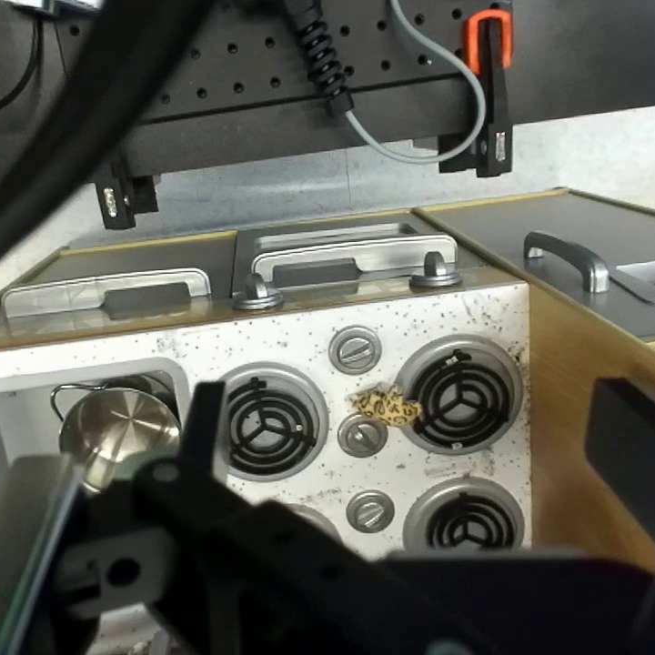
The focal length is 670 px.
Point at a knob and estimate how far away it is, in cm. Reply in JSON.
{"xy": [361, 438], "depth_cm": 70.4}
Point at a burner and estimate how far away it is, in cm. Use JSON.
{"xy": [461, 395], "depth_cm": 68.2}
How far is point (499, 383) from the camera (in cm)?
67.6
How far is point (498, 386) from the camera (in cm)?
67.7
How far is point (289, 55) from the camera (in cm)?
48.5
